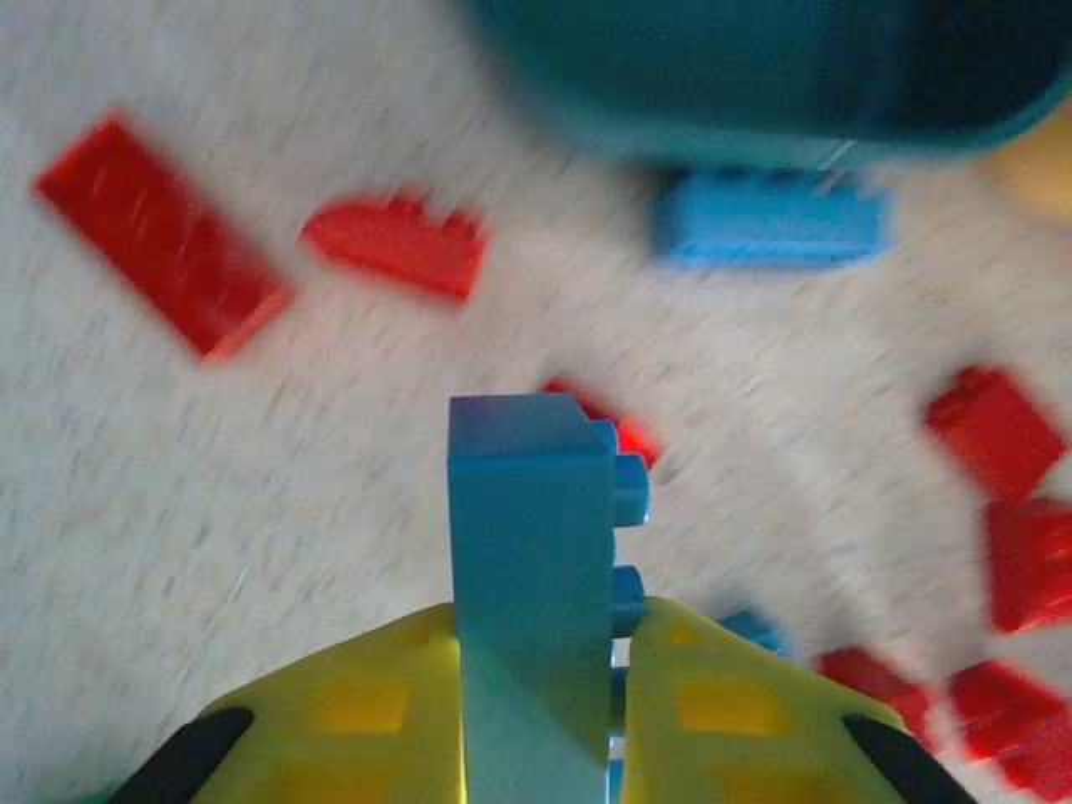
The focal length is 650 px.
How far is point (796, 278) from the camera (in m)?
0.220
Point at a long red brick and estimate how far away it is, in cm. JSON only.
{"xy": [159, 235], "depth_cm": 17.4}
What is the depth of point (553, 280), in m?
0.210
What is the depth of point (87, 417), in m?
0.195
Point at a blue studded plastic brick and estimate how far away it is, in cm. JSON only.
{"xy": [528, 536], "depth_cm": 7.7}
